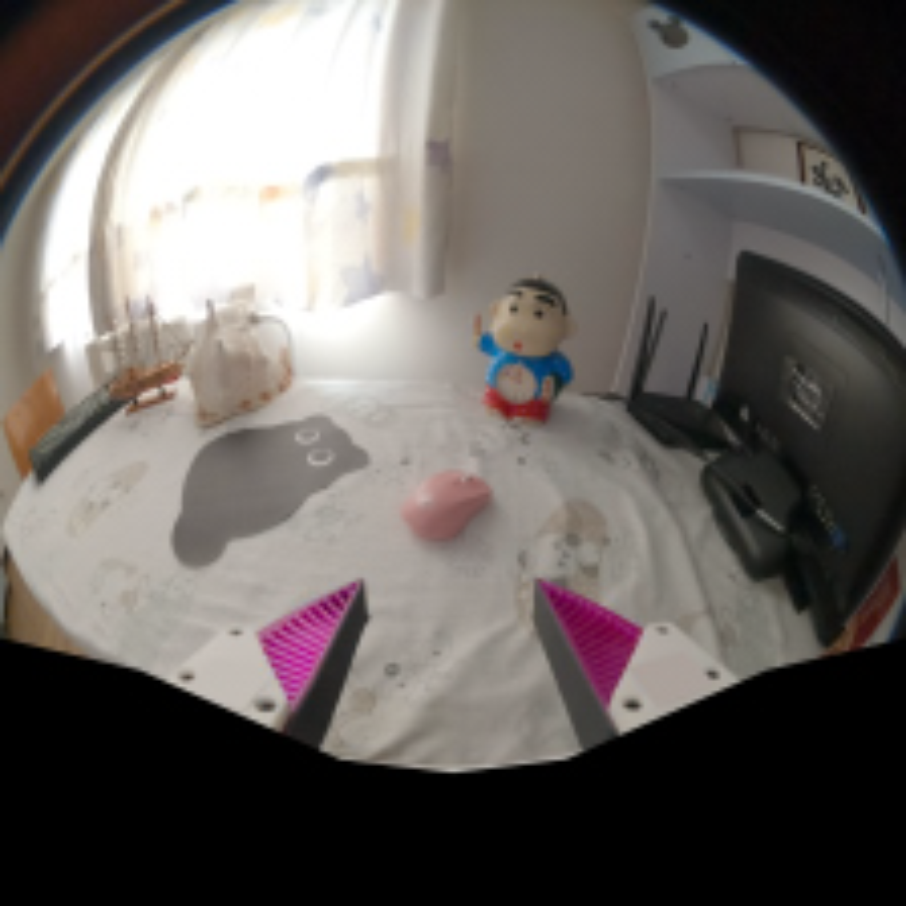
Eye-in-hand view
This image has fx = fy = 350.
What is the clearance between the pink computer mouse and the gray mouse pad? 0.107 m
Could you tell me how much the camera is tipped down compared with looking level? 36 deg
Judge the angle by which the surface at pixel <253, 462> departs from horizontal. 2 deg
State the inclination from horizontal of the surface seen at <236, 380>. 88 deg
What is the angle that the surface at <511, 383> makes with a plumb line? 1 deg
